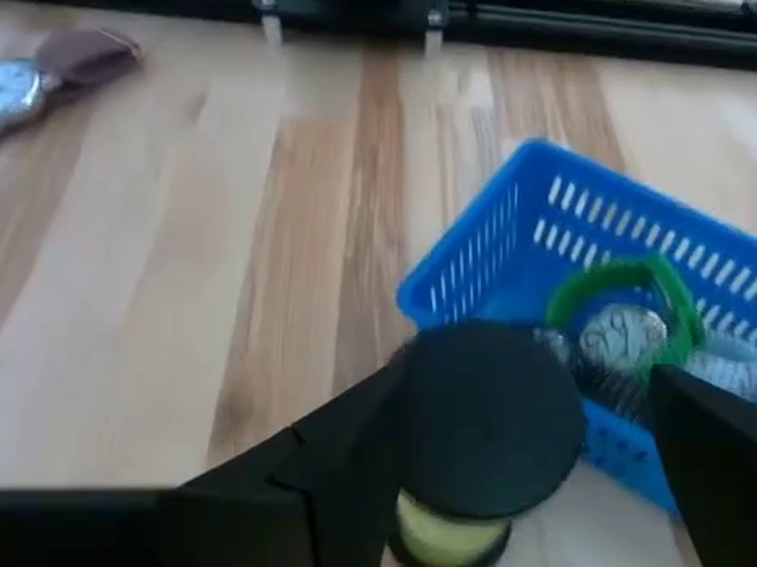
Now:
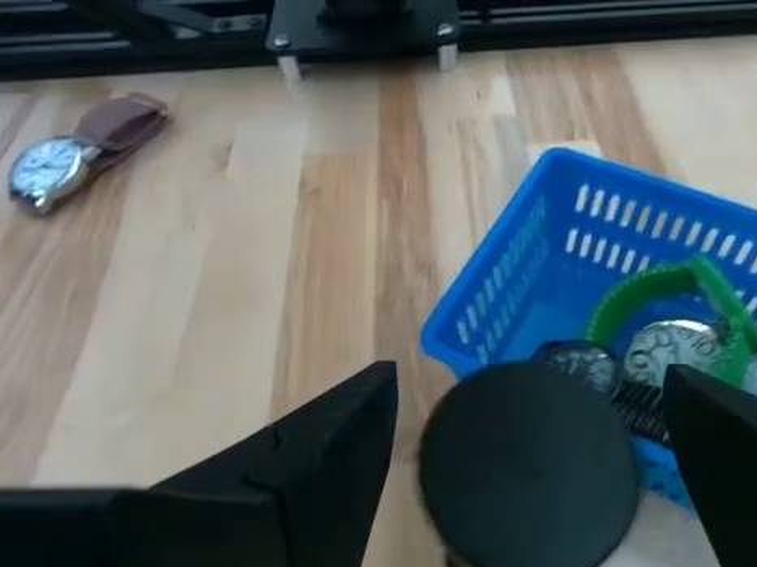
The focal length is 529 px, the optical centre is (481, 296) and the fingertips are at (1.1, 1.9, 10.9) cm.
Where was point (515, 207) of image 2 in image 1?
[493, 189]
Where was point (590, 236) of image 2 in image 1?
[557, 227]
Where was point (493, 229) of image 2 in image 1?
[469, 207]
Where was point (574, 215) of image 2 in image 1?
[545, 205]
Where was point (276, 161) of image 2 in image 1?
[251, 119]
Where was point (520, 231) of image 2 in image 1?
[494, 213]
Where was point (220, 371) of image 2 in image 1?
[178, 313]
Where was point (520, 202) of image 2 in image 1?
[497, 185]
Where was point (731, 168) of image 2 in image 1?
[689, 185]
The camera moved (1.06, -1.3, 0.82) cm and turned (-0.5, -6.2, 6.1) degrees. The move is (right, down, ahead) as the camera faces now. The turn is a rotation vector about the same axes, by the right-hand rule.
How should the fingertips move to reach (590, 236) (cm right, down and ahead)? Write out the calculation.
In image 1: (557, 227)
Lens distortion: small
With the camera's turn undone = (557, 227) rotated by (0.5, 6.2, -6.1) degrees = (608, 210)
Parallax in y = 210 - 236 = -26 px
Pixels from centre = 210 - 296 = -86 px
Depth = (focal length * move down - pixels from centre * move ahead) / parallax = (529 * (-1.3) - (-86) * 0.82) / (-26) = (-687.7 - (-70.52)) / (-26) = -617.18 / (-26) = 23.7 cm
Right of the camera = (x - centre x) * depth / focal length = (590 - 481) * 23.7 / 529 = 4.9 cm
Down from the camera = (y - centre y) * depth / focal length = (236 - 296) * 23.7 / 529 = -2.7 cm
Offset = (right, down, depth) - fingertips = (4.9, -2.7, 23.7) - (1.1, 1.9, 10.9) = (3.8, -4.6, 12.8) cm
Would the fingertips close on that exact spot? no
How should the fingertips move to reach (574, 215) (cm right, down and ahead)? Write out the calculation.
In image 1: (545, 205)
Lens distortion: small
With the camera's turn undone = (545, 205) rotated by (0.5, 6.2, -6.1) degrees = (594, 189)
Parallax in y = 189 - 215 = -26 px
Pixels from centre = 189 - 296 = -107 px
Depth = (focal length * move down - pixels from centre * move ahead) / parallax = (529 * (-1.3) - (-107) * 0.82) / (-26) = (-687.7 - (-87.74)) / (-26) = -599.96 / (-26) = 23.1 cm
Right of the camera = (x - centre x) * depth / focal length = (574 - 481) * 23.1 / 529 = 4.1 cm
Down from the camera = (y - centre y) * depth / focal length = (215 - 296) * 23.1 / 529 = -3.5 cm
Offset = (right, down, depth) - fingertips = (4.1, -3.5, 23.1) - (1.1, 1.9, 10.9) = (3.0, -5.4, 12.2) cm
Would the fingertips close on that exact spot? no
